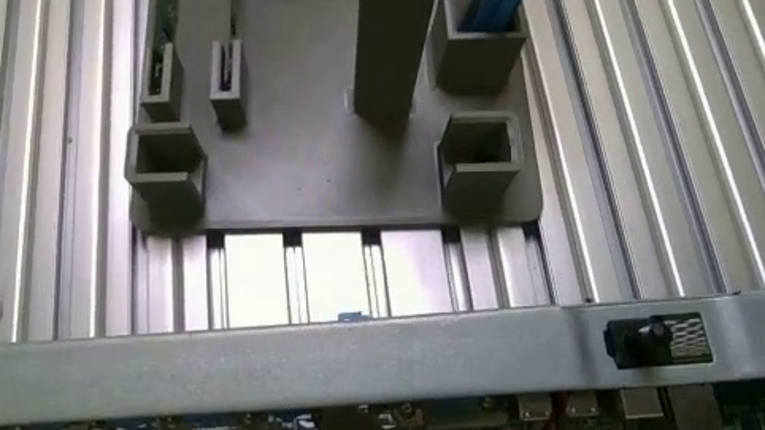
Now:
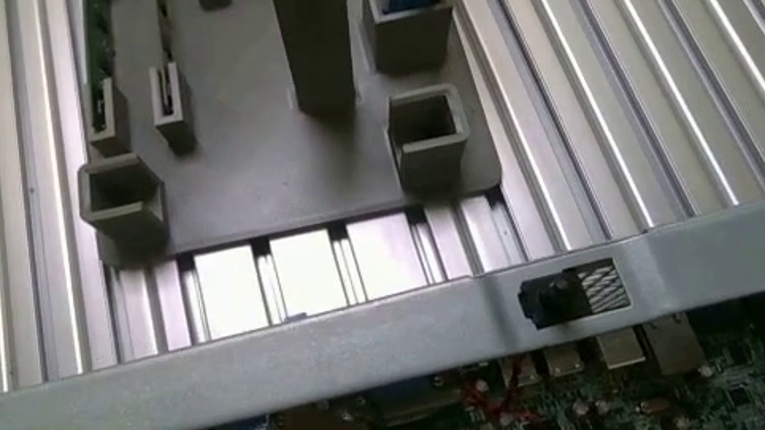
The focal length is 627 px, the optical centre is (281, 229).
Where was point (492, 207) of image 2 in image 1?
[527, 240]
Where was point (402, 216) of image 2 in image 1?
[437, 233]
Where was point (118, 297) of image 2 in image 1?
[141, 262]
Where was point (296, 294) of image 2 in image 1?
[319, 290]
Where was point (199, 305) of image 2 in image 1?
[221, 284]
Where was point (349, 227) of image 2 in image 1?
[383, 235]
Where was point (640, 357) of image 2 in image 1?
[658, 413]
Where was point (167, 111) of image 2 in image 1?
[224, 87]
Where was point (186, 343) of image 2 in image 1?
[203, 320]
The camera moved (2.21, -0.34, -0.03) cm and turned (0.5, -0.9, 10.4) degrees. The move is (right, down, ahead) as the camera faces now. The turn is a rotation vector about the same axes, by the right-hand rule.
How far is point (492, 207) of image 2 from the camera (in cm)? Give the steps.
Same point in image 1: (527, 240)
Lens distortion: small
Corrected for the turn = (527, 240) rotated by (-0.5, 0.9, -10.4) degrees = (537, 200)
Shift in x = 537 - 492 = 45 px
Pixels from centre = 537 - 281 = 256 px
Depth = (focal length * move right - pixels from centre * move ahead) / shift = (627 * 2.21 - 256 * (-0.03)) / 45 = (1385.67 - (-7.68)) / 45 = 1393.35 / 45 = 31.0 cm
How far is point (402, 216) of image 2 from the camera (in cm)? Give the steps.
Same point in image 1: (437, 233)
Lens distortion: small
Corrected for the turn = (437, 233) rotated by (-0.5, 0.9, -10.4) degrees = (446, 209)
Shift in x = 446 - 402 = 44 px
Pixels from centre = 446 - 281 = 165 px
Depth = (focal length * move right - pixels from centre * move ahead) / shift = (627 * 2.21 - 165 * (-0.03)) / 44 = (1385.67 - (-4.95)) / 44 = 1390.62 / 44 = 31.6 cm
